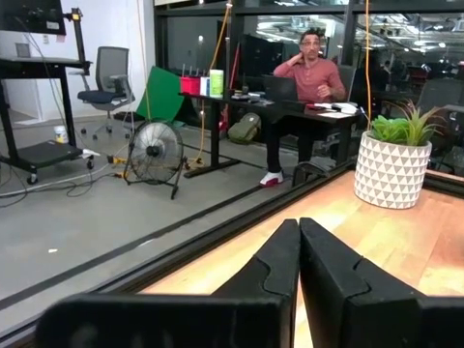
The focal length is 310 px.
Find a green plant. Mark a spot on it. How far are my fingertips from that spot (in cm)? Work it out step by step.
Where the fingertips would meet: at (299, 232), depth ≈ 11.0 cm
Green plant: at (408, 130), depth ≈ 58.5 cm
Ahead = object depth - fingertip depth = 58.5 - 11.0 = 47.5 cm
Right of the fingertips ≈ 24.9 cm
Down from the fingertips ≈ -10.7 cm
Total distance = √(ahead² + right² + down²) = √(47.5² + 24.9² + (-10.7)²) = 54.7 cm
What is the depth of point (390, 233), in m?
0.514
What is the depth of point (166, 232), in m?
1.978
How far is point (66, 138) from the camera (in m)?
3.058
